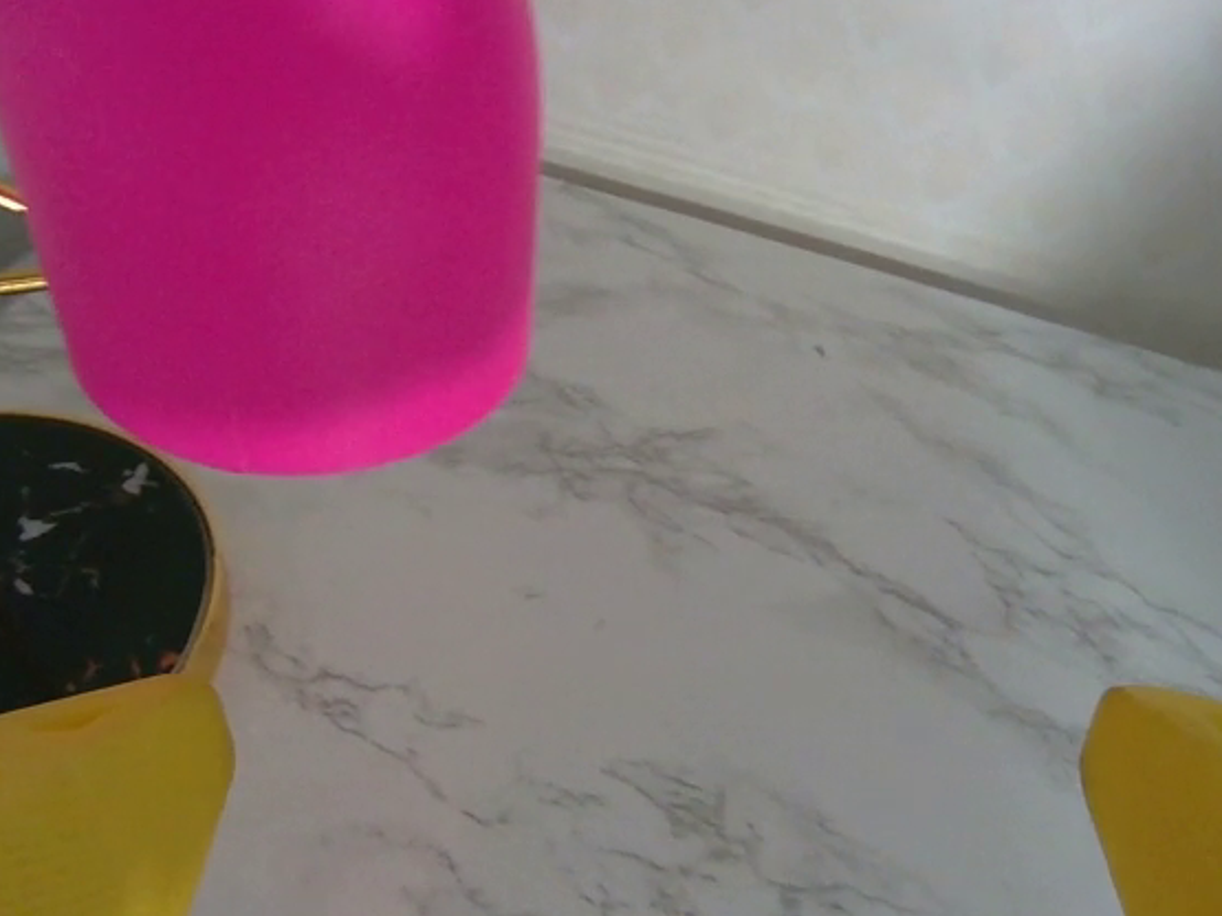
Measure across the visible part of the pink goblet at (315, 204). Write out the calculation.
Physical size: about 7.2 cm
Endpoints: (25, 204), (536, 204)
Apparent size = 536 - 25 = 511 px
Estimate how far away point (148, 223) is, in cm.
11.2
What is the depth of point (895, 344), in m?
0.445
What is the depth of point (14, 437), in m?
0.278
